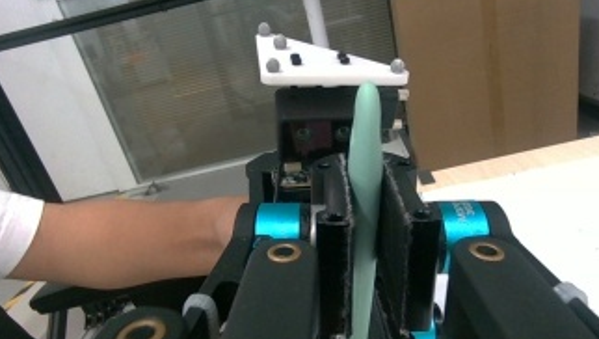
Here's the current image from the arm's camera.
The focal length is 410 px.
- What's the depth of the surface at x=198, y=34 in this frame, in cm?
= 243.1
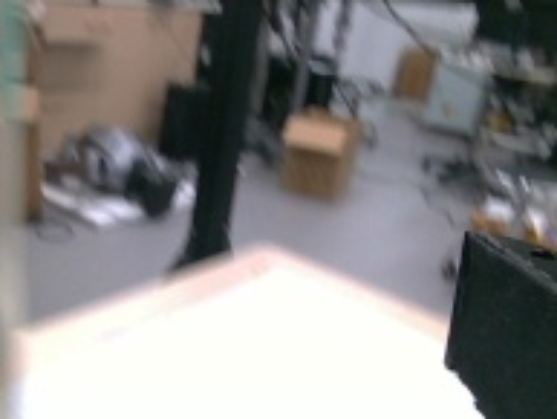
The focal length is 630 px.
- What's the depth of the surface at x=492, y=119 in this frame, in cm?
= 462.1
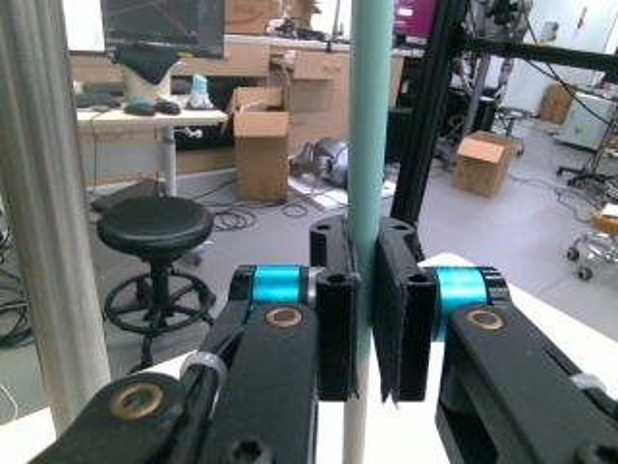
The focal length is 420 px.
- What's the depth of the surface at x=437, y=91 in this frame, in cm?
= 128.0
